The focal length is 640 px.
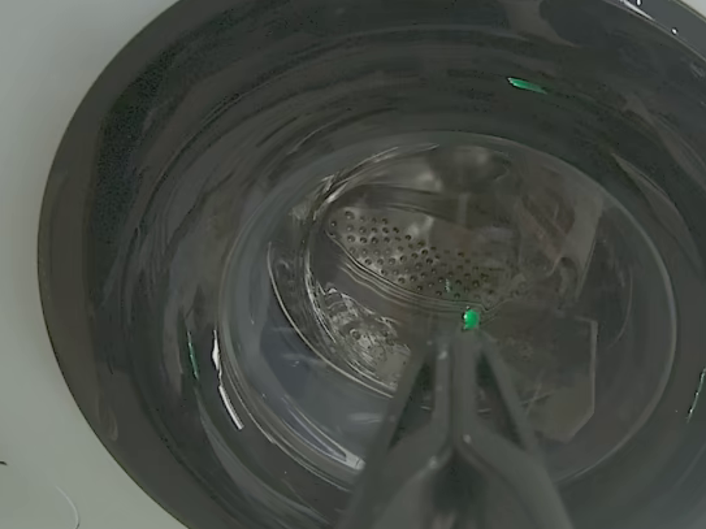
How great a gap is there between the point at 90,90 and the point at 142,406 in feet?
0.703

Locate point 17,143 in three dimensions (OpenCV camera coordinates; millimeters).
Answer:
(-202, -73, 431)

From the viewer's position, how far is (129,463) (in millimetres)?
486

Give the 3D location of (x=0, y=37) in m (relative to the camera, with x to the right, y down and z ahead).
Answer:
(-0.196, -0.127, 0.401)

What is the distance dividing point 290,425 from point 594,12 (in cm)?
36.1

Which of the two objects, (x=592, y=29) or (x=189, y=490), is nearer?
(x=592, y=29)

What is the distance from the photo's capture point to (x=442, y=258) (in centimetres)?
44.9

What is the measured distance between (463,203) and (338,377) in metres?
0.185

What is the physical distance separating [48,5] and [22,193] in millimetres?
123

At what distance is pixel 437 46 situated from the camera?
31.6 centimetres

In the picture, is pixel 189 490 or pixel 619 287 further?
pixel 189 490

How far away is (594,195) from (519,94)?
0.079 meters

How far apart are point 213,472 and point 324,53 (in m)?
0.321

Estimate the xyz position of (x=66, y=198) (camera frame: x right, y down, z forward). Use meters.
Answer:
(-0.163, -0.037, 0.403)

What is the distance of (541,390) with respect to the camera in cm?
46.6

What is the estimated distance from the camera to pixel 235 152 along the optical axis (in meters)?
0.374

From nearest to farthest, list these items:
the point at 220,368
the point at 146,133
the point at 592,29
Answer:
the point at 592,29
the point at 146,133
the point at 220,368

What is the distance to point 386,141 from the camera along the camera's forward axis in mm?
361

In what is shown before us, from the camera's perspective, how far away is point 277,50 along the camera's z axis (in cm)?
33.0

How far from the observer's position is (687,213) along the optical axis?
32.9 cm

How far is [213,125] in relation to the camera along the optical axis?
362 mm

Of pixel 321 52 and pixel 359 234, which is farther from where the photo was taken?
pixel 359 234

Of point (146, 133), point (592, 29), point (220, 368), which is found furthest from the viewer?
point (220, 368)
